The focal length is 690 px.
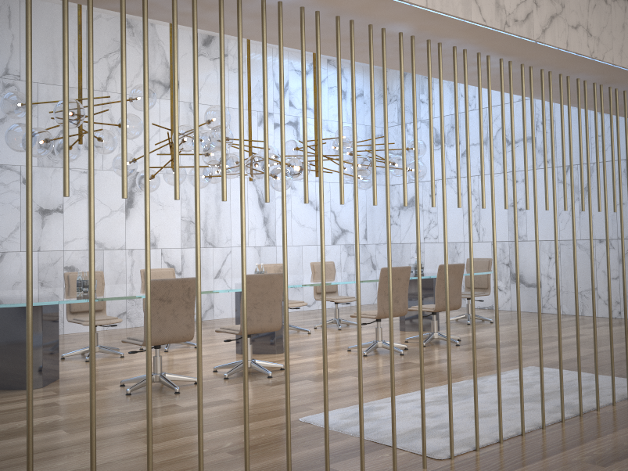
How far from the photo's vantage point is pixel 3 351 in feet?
20.7

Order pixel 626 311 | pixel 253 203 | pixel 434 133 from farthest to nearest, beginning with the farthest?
pixel 434 133 > pixel 253 203 > pixel 626 311

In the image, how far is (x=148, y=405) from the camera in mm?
2855

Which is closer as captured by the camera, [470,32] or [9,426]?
[470,32]

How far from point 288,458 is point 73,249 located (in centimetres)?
803

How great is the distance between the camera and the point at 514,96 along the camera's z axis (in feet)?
40.9

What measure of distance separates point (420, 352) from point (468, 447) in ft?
2.54

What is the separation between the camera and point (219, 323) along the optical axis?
11.4m

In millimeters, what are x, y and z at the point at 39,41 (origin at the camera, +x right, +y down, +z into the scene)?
(-4097, -2900, 10199)

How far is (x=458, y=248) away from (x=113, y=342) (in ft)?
22.8

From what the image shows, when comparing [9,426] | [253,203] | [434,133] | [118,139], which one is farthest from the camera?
[434,133]

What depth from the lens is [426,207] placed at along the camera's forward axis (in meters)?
14.1

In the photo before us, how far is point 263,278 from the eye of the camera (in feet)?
22.0

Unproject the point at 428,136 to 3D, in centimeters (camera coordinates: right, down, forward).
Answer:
(231, -200, 1401)

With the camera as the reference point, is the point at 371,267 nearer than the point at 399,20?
No

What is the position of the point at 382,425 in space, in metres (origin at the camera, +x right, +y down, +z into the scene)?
(0.47, 1.30, 4.81)

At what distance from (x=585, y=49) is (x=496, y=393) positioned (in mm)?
2757

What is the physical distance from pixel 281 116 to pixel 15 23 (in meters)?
8.26

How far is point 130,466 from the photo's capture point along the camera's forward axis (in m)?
4.05

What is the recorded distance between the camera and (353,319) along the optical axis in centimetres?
1166

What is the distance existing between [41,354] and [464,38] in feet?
15.3

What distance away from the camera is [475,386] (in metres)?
4.24

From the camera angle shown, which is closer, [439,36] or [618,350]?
[439,36]
